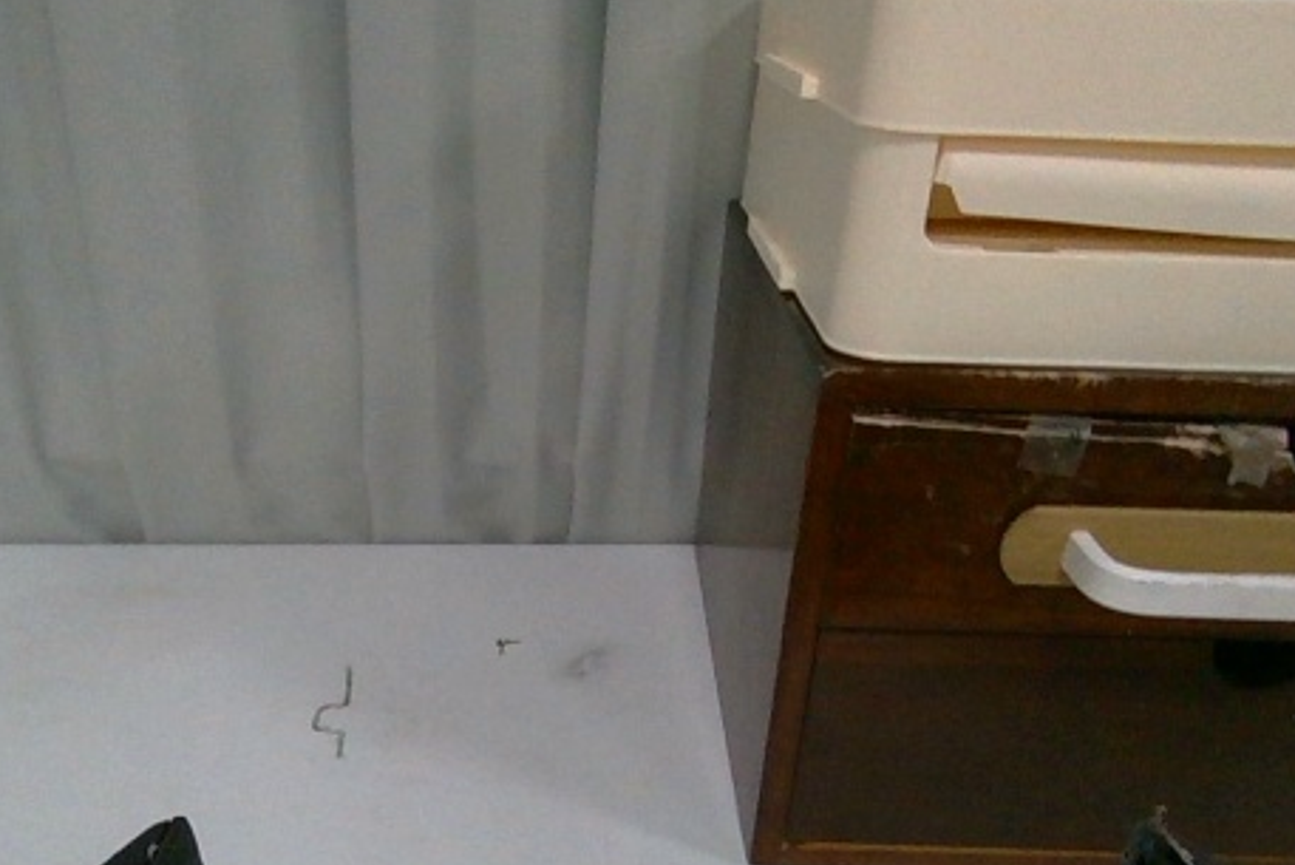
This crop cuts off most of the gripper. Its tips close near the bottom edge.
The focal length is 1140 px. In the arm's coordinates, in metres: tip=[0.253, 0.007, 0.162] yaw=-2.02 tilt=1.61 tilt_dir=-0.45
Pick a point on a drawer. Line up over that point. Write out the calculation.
Drawer: pixel (950, 750)
Spot straight below the gripper: below the image
Error right in the image ≈ 0.159 m
Error up in the image ≈ 0.274 m
Image right, in the arm's axes = (cos(yaw), sin(yaw)) = (cos(-2.02), sin(-2.02)) = (-0.434, -0.901)
Image up, in the arm's axes = (-sin(yaw), cos(yaw)) = (0.901, -0.434)
Move = error right × image right + error up × image up = 0.159 × (-0.434, -0.901) + 0.274 × (0.901, -0.434) = (0.178, -0.262) m
Goal = tip + move = (0.253, 0.007) + (0.178, -0.262) = (0.431, -0.255) m
Length of the move = √(0.178² + (-0.262)²) = 0.317 m
Lined up to begin with (within 0.02 m)? 0.317 ≥ 0.02, so no
